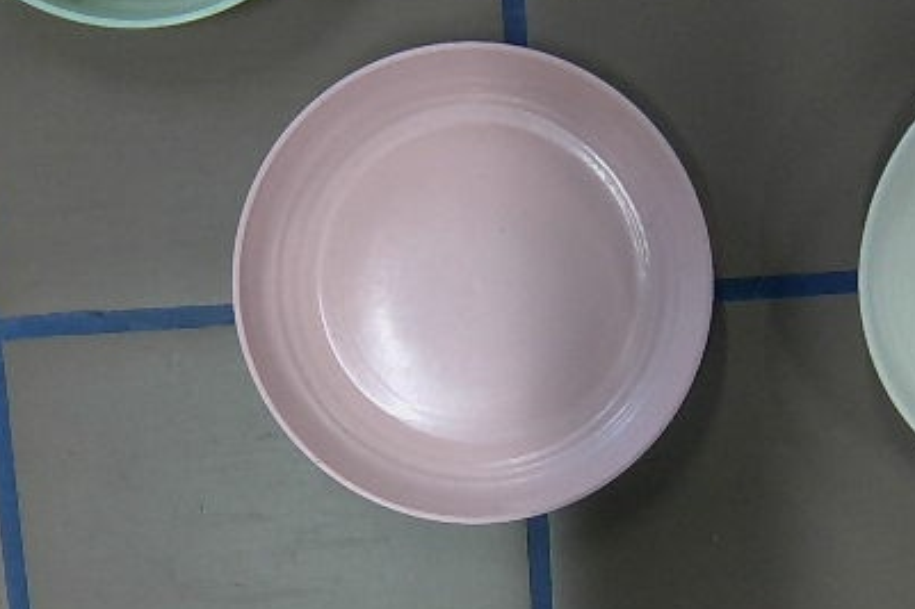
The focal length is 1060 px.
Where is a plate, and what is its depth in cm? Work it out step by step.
Location: (473, 281)
Endpoints: (233, 282), (710, 282)
Size in the image = 710 − 233 = 477 px
True size ≈ 20.2 cm
Distance = focal length × true size / size in the image = 1060 × 20.2 / 477 = 44.9 cm
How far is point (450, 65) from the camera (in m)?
0.440
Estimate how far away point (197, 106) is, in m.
0.464
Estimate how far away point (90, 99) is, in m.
0.464
